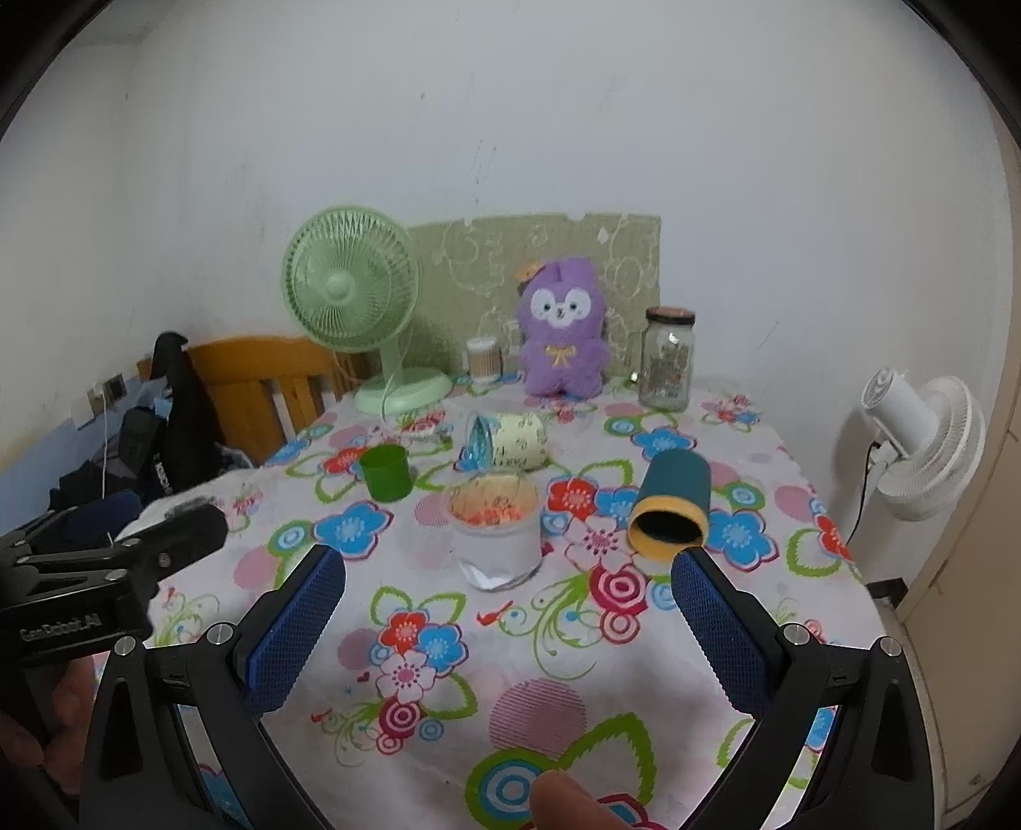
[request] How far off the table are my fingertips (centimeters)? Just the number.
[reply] 15.1
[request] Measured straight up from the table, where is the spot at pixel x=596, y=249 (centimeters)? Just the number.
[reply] 22.4
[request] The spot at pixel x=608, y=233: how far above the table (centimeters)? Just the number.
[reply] 25.2
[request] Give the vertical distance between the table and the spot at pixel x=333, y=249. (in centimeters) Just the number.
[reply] 26.9
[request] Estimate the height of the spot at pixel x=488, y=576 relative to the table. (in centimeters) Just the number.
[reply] 2.0
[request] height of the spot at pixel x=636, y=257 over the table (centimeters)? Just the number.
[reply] 21.2
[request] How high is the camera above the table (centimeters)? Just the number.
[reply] 24.5
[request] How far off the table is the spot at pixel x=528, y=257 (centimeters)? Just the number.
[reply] 21.3
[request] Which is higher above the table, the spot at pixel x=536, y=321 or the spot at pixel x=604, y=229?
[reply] spot at pixel x=604, y=229
